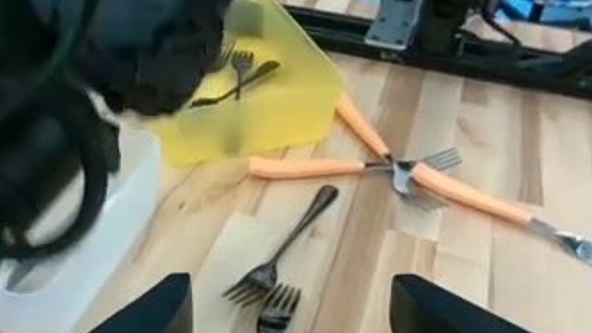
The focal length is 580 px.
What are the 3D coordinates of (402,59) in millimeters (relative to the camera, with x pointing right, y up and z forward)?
(128, 129, 731)

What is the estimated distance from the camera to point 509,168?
58.7 centimetres

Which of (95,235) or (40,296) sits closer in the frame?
(40,296)

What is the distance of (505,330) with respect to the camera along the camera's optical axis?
8.2 centimetres

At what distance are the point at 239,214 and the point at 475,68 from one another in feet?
1.21

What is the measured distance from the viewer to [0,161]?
0.22 meters

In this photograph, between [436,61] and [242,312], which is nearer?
[242,312]

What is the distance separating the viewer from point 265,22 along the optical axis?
0.73m

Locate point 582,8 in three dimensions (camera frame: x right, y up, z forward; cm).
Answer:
(125.4, 69.3, 270.9)

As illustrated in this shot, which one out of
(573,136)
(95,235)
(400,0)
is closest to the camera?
(95,235)

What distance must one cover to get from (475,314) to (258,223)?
0.41 meters

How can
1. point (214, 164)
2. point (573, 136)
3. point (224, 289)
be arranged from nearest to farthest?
1. point (224, 289)
2. point (214, 164)
3. point (573, 136)

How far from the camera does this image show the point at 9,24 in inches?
8.11

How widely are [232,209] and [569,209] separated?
0.31m

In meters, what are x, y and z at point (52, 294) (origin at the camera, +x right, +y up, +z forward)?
(-0.158, -0.083, 0.356)

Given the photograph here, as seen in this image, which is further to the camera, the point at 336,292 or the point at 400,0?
the point at 400,0

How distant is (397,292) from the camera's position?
0.11 metres

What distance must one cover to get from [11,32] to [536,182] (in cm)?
49.8

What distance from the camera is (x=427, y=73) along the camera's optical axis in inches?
28.27

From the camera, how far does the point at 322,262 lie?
46.7cm

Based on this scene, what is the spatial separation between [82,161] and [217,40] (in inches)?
4.12

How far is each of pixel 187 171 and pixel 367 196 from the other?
0.17m

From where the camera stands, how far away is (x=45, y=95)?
22.8cm
